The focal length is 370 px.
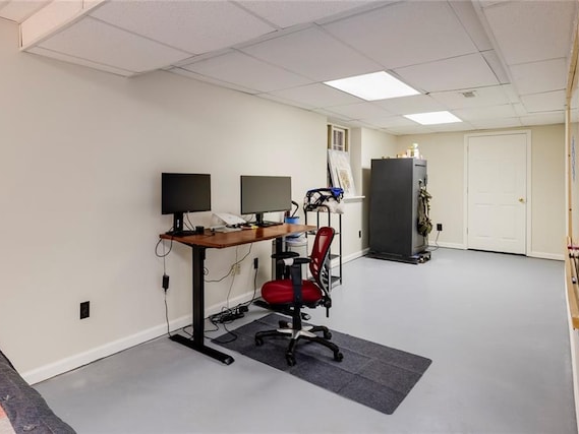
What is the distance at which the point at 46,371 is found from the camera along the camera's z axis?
2.51 meters

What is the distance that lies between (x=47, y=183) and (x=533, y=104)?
16.6ft

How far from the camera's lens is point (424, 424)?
6.55 feet

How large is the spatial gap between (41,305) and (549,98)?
5.20 m

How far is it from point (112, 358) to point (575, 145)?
333 cm

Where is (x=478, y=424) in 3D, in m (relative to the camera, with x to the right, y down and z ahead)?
(1.04, 1.14, 1.99)

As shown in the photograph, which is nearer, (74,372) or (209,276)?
(74,372)

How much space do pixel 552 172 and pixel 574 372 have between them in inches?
187

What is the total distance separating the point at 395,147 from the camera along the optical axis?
743 cm

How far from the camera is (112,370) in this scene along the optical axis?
261 centimetres

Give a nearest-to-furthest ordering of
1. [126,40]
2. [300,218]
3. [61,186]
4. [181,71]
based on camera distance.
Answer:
[126,40] → [61,186] → [181,71] → [300,218]

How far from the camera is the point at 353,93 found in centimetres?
392

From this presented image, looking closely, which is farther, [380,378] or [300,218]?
[300,218]

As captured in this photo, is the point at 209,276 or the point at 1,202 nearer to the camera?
the point at 1,202

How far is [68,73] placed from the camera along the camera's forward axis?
8.40 ft

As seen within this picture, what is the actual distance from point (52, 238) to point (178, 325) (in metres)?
1.32

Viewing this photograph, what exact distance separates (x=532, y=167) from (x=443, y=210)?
167 cm

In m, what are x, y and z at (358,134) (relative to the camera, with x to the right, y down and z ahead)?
(1.19, -1.41, 6.24)

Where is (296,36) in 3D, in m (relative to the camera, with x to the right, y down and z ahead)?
(0.05, -1.19, 2.41)

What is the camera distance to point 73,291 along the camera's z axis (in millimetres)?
2654

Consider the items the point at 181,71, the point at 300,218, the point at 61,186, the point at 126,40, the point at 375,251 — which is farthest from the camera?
the point at 375,251

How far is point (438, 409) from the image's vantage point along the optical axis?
2135mm

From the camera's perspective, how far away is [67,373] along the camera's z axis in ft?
8.46
